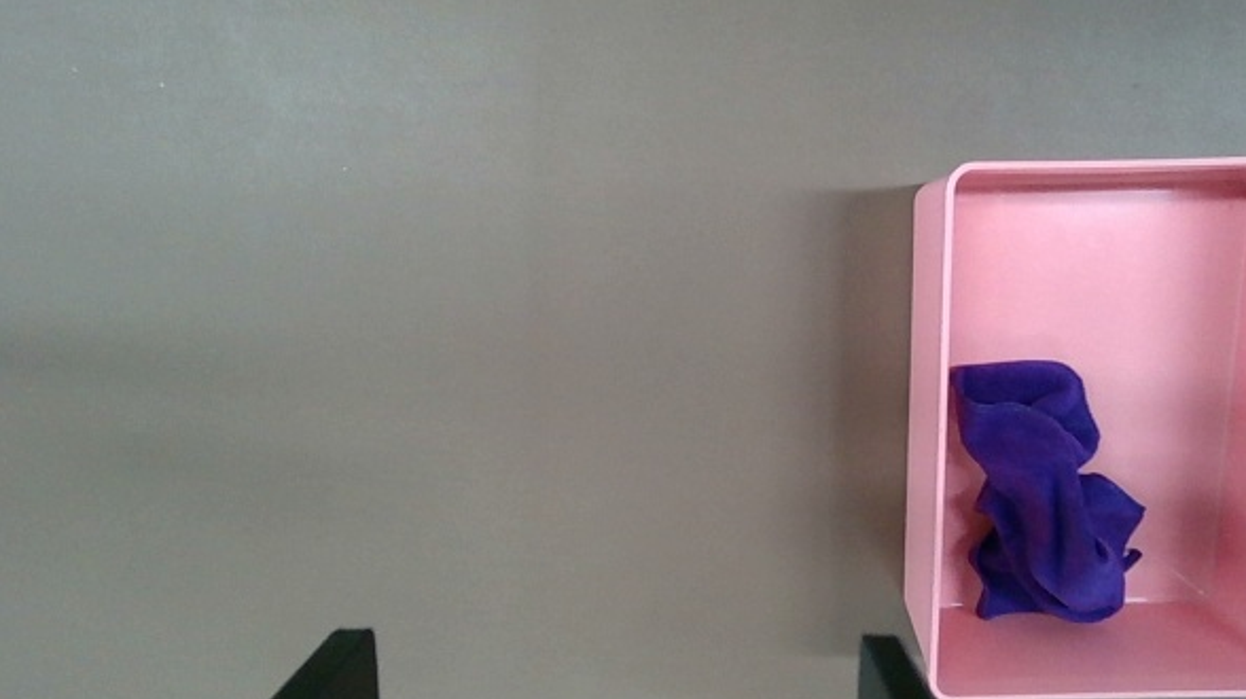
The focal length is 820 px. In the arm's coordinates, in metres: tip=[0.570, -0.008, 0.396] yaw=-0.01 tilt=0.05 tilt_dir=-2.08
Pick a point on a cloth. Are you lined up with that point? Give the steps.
Cloth: pixel (1054, 553)
Where the gripper would land: (672, 351)
Gap right in the picture ≈ 0.239 m
Gap up in the picture ≈ -0.121 m
Picture right, in the arm's axes = (cos(yaw), sin(yaw)) = (cos(-0.01), sin(-0.01)) = (1.000, -0.010)
Picture up, in the arm's axes = (-sin(yaw), cos(yaw)) = (0.010, 1.000)
Move = gap right × picture right + gap up × picture up = 0.239 × (1.000, -0.010) + (-0.121) × (0.010, 1.000) = (0.238, -0.123) m
New position = tip + move = (0.570, -0.008) + (0.238, -0.123) = (0.808, -0.131) m
Length of the move = √(0.238² + (-0.123)²) = 0.268 m
Lined up (within 0.02 m)? 0.268 ≥ 0.02, so no
